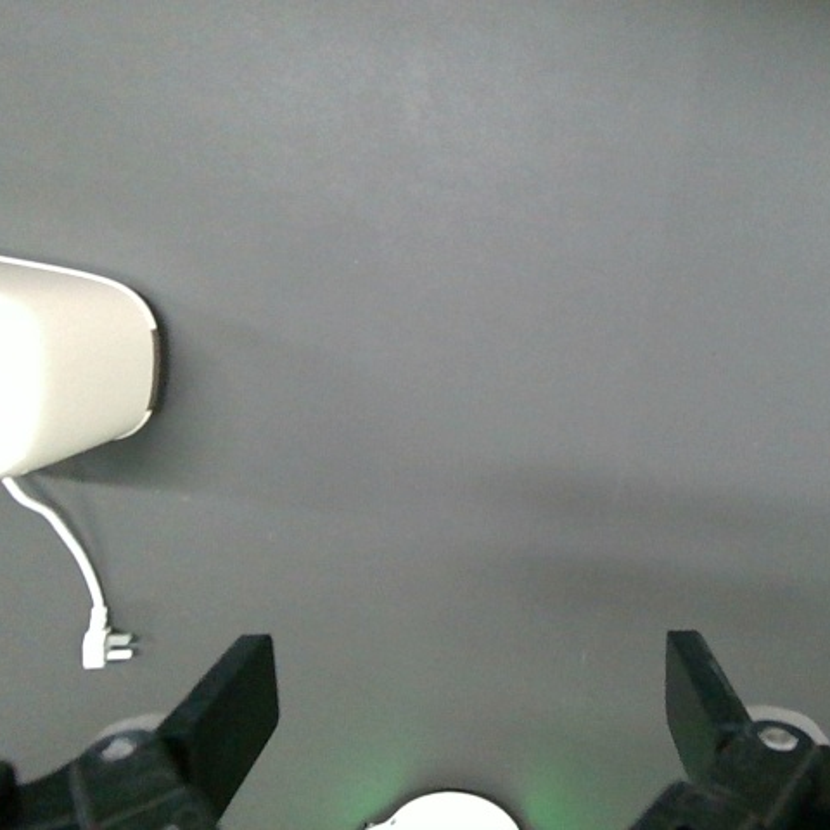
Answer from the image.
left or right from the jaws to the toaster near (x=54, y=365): left
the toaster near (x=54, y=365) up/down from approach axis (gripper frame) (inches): up by 3
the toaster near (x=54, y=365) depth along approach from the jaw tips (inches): 11
